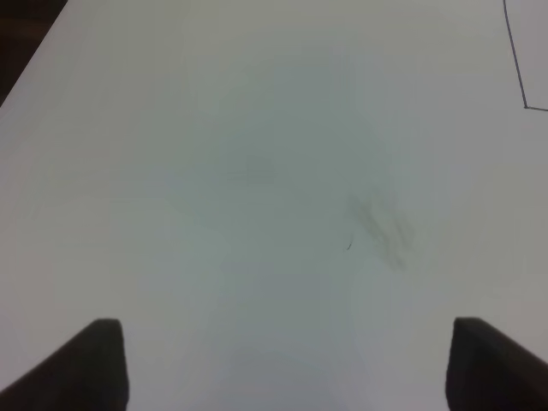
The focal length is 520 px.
(1) Which sits further from the lens, the point at (103, 203) or the point at (65, 56)?
Solution: the point at (65, 56)
(2) Along the viewing direction, how far away is the point at (146, 363)? Roughly is fine. Say it as you would aloud.
Solution: three hundred fifty millimetres
(3) Does the point at (117, 20) or the point at (92, 316) sit farther from the camera?
Solution: the point at (117, 20)
(4) Can you measure the point at (285, 337) to the point at (103, 203)? Roughly is fine. Say it as you would aloud.
Solution: one hundred eighty-one millimetres
(5) Depth estimate for the point at (201, 266), please. Roughly is fine. Say it as you would aloud.
Solution: three hundred ninety millimetres
(6) Between the point at (146, 363) and the point at (117, 20), how far is it? Roughly is fine. Say it as you would aloud.
Solution: three hundred sixty-one millimetres
